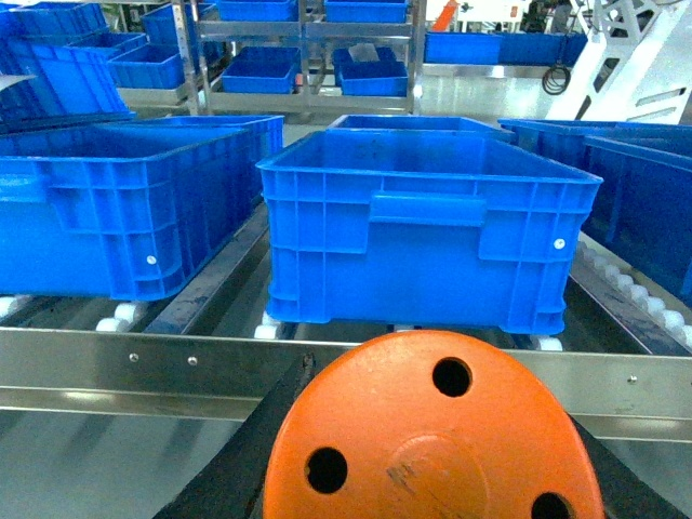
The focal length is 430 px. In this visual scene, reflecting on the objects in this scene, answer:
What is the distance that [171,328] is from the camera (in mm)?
415

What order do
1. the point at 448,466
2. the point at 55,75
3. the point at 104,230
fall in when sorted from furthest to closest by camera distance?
the point at 55,75 > the point at 104,230 > the point at 448,466

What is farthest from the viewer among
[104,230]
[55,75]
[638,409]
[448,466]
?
[55,75]

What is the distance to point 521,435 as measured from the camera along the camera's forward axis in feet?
0.206

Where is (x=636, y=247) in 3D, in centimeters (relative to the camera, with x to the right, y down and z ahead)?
(43.5, -3.4, 66.7)

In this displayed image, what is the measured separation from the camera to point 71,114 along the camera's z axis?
3.295ft

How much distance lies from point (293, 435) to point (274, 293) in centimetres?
39.0

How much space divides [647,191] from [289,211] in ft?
1.770

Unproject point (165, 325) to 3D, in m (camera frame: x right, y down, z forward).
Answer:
(-0.181, 0.055, 0.418)

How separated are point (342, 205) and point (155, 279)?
0.786 ft

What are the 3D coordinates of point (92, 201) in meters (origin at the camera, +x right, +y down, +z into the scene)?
(-0.267, -0.069, 0.443)

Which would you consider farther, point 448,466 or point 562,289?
point 562,289

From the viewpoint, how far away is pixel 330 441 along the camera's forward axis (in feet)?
0.208

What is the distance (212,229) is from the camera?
63.7 centimetres

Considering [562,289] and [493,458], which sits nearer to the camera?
[493,458]

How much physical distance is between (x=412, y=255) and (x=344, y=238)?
69mm

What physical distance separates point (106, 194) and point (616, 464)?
0.489m

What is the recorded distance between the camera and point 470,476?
0.061m

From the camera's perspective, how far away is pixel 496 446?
0.205 feet

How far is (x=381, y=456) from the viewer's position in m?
0.062

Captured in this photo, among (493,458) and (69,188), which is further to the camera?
(69,188)

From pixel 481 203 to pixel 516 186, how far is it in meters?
0.037

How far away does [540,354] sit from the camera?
0.390 m
